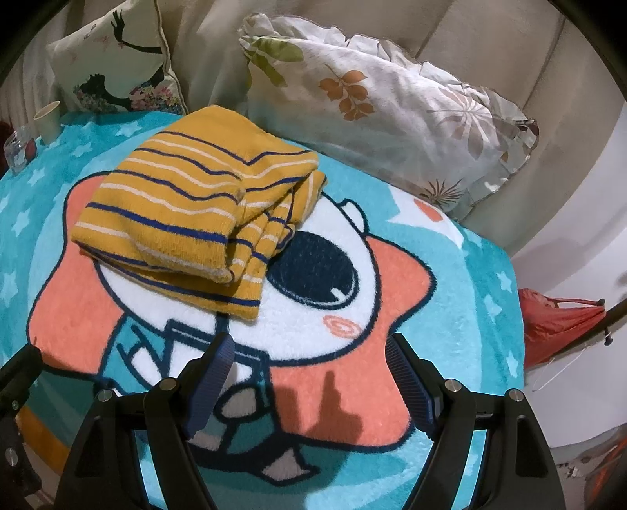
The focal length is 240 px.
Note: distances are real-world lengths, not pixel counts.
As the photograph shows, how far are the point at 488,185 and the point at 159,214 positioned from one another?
463 millimetres

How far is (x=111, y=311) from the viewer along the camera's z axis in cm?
16.5

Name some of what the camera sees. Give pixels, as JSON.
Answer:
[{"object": "red bag", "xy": [557, 326]}]

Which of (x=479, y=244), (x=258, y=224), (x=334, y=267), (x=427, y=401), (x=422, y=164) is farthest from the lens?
(x=479, y=244)

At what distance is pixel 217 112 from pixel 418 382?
38.6cm

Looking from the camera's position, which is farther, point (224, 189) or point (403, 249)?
point (403, 249)

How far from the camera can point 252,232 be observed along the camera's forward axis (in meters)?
0.20

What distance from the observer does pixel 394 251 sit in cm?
29.5

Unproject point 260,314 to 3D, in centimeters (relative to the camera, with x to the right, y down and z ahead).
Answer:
(-4.4, 4.0, 21.1)

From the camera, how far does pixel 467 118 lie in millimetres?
236

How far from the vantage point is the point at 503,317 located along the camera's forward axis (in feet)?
1.01

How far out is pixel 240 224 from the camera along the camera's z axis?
19.4 centimetres

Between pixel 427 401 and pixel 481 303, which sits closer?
pixel 427 401

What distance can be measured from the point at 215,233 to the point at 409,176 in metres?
0.33

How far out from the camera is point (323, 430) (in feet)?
0.57

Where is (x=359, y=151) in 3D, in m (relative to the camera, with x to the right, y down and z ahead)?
(0.076, -0.183, 0.336)

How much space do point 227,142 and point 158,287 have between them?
168 millimetres

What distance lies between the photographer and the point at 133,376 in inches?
5.83
